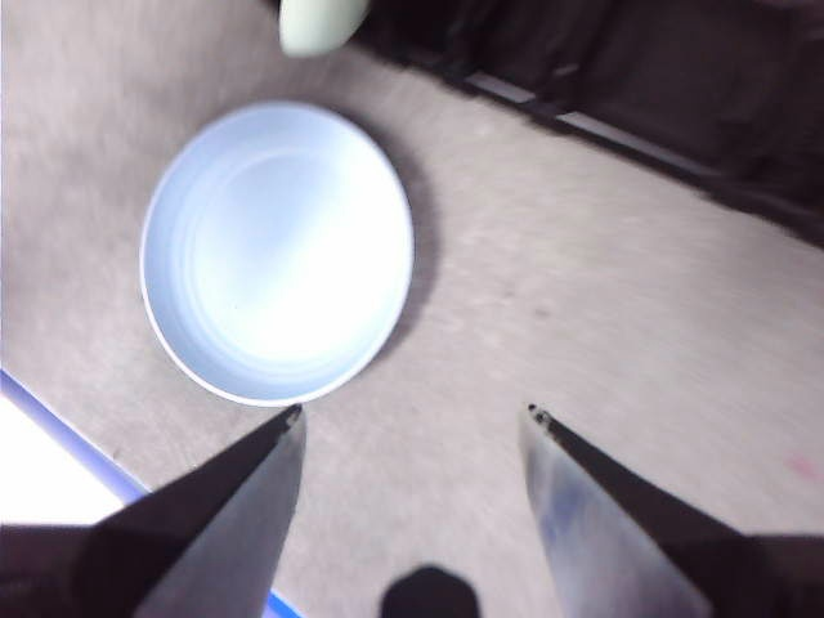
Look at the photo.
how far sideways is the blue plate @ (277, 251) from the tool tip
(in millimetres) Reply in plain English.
The horizontal offset in the image from the tool tip to the blue plate @ (277, 251) is 101 mm to the left.
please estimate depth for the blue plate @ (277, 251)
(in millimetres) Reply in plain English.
From the look of it, the blue plate @ (277, 251) is 407 mm from the camera.
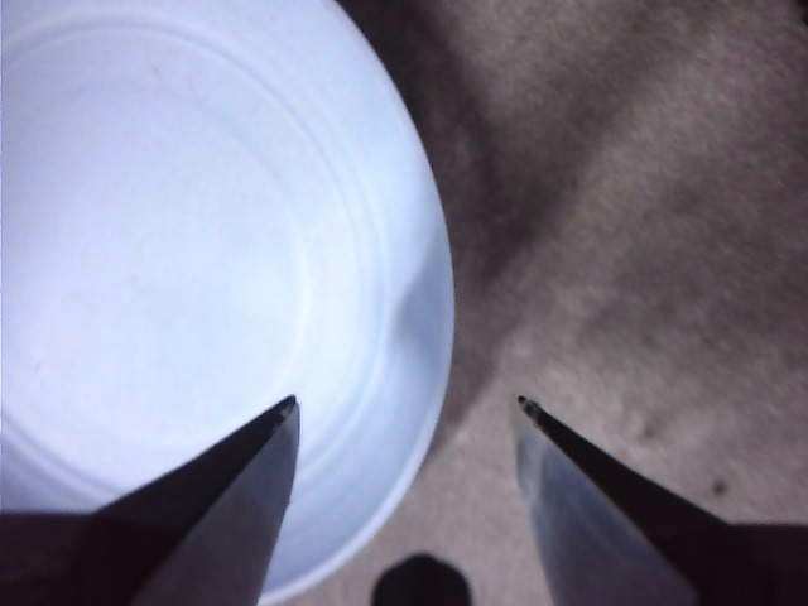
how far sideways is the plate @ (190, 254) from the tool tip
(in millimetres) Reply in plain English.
The horizontal offset in the image from the tool tip to the plate @ (190, 254) is 66 mm to the left.
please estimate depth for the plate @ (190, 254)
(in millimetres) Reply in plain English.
From the look of it, the plate @ (190, 254) is 169 mm from the camera.
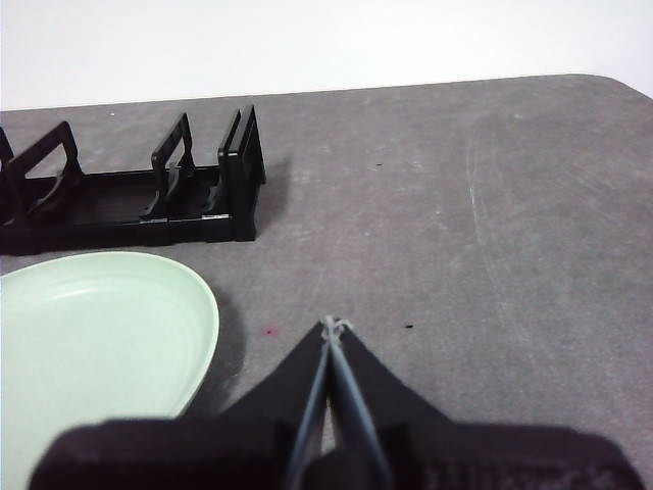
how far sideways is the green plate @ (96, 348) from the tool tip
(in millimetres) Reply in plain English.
The horizontal offset in the image from the tool tip to the green plate @ (96, 348) is 149 mm to the left.
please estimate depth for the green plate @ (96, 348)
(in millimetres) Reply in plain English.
From the look of it, the green plate @ (96, 348) is 290 mm from the camera.
